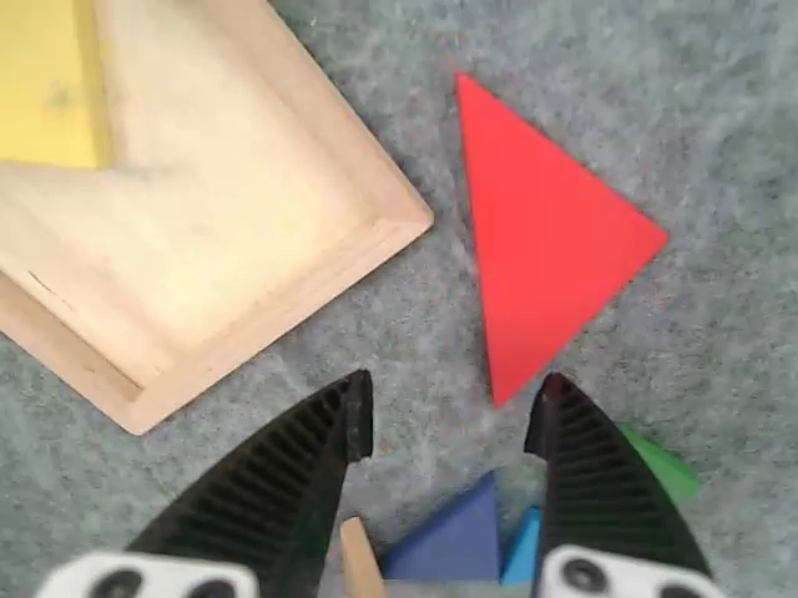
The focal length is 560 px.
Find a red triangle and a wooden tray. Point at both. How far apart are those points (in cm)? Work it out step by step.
Red triangle: at (543, 249), depth: about 14.9 cm
Wooden tray: at (338, 138), depth: about 13.6 cm
Gap across the image: about 5.9 cm
Depth gap = 14.9 - 13.6 = 1.3 cm
Total distance = sqrt(gap across the image^2 + depth gap^2) = sqrt(5.9^2 + 1.3^2) = 6.0 cm
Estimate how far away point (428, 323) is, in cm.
16.8
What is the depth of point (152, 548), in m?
0.077
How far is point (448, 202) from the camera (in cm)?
15.0
